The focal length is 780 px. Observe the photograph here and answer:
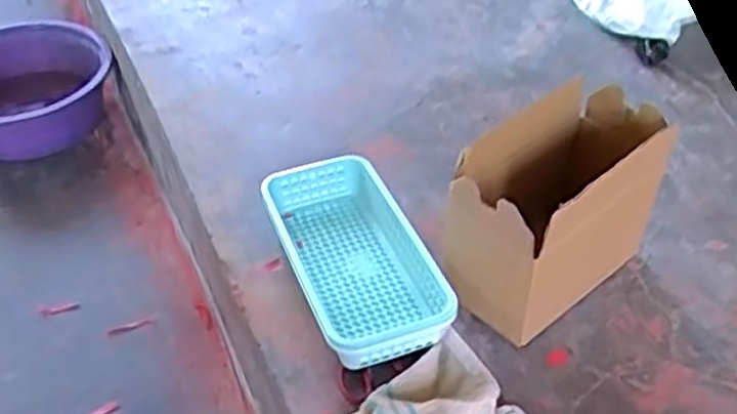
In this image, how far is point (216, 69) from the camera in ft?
3.594

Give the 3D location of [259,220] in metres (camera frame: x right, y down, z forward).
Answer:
(-0.121, 0.015, 0.869)

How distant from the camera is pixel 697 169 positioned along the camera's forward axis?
96.2 centimetres

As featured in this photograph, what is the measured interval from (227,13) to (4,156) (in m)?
0.424

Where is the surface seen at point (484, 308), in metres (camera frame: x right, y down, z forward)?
(0.113, 0.099, 0.757)

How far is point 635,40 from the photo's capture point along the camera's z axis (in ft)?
3.674

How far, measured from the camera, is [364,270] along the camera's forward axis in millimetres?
828

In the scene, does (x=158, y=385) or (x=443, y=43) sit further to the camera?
(x=443, y=43)

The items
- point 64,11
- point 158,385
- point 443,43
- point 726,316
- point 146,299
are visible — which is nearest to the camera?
point 726,316

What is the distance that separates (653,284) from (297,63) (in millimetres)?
586

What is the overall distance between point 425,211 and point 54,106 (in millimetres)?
627

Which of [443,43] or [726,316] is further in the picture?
[443,43]

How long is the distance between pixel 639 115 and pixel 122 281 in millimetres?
717

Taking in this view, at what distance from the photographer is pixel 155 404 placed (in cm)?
93.8

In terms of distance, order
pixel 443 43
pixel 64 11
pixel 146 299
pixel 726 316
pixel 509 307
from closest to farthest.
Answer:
pixel 509 307 → pixel 726 316 → pixel 146 299 → pixel 443 43 → pixel 64 11

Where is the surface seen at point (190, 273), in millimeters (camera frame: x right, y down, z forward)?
(-252, 94, 1108)

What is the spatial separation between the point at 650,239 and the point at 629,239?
0.079 metres

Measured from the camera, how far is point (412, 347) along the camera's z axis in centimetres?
74.9

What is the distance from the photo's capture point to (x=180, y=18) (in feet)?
3.968

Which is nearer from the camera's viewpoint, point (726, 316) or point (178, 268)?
point (726, 316)

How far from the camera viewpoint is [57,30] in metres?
1.302

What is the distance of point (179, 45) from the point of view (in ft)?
3.815

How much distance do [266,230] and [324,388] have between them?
20.3 centimetres
